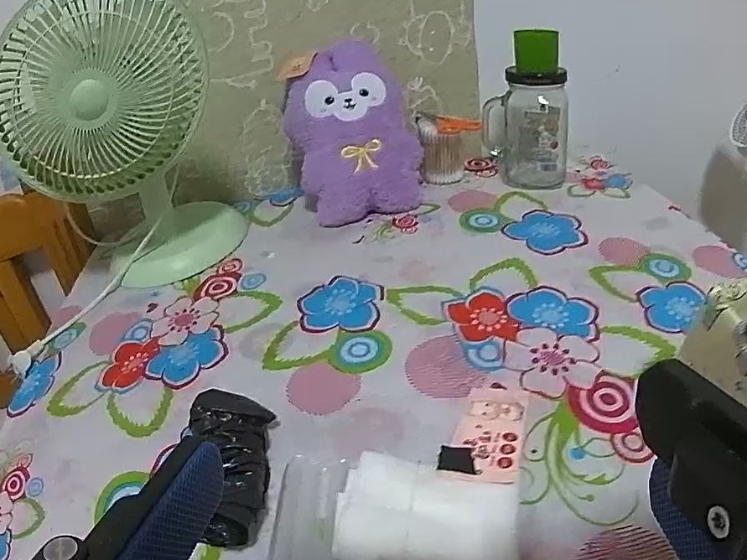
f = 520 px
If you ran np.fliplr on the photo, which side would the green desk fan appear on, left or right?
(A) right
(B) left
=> A
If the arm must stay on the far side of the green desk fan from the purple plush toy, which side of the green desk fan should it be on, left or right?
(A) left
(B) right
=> A
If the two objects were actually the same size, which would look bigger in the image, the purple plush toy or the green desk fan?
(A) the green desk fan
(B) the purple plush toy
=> A
